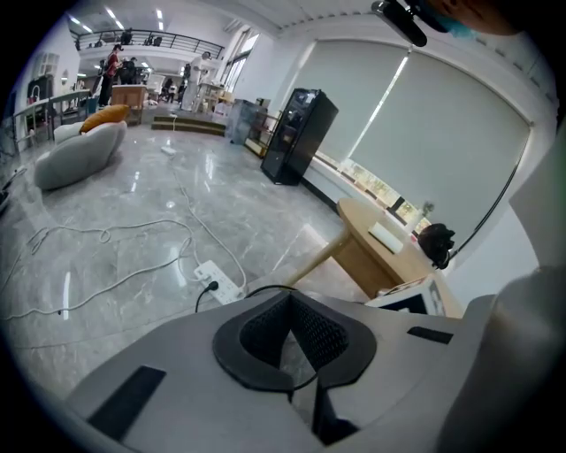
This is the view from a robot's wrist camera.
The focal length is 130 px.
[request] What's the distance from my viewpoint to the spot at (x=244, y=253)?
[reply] 64.6 centimetres
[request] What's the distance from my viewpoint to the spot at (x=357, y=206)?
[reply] 48.4 centimetres
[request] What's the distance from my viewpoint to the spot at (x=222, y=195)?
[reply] 90.7 centimetres
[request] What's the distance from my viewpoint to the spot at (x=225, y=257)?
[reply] 58.2 centimetres
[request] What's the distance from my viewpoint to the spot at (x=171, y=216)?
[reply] 58.5 centimetres
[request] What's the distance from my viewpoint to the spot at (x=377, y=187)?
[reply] 143.4 centimetres
